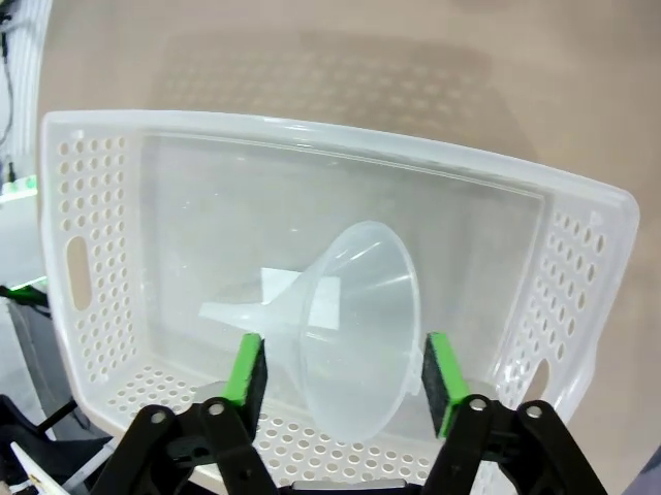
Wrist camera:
### depth check: the point at (x=39, y=456) vs the point at (x=509, y=215), which is farther
the point at (x=39, y=456)

### Range to the point at (x=223, y=86)?
20.4 cm

### Could you tell me how far apart the point at (x=176, y=385) and the point at (x=39, y=456) really are?
180.7 cm

### How do the point at (x=333, y=132) and the point at (x=176, y=385) compare, which is closer to the camera?
the point at (x=333, y=132)

### What's the length of the vector from the point at (x=333, y=132) to the point at (x=223, y=86)?
12.1 cm

### From this vantage point, how far off is the point at (x=292, y=57)?
18.8 cm

### Say whether the point at (x=64, y=442) is located less than 300 cm from the camera that shot this.
yep

### Judging from the image, how far is the point at (x=292, y=57) from the point at (x=509, y=215)?
14.6 cm

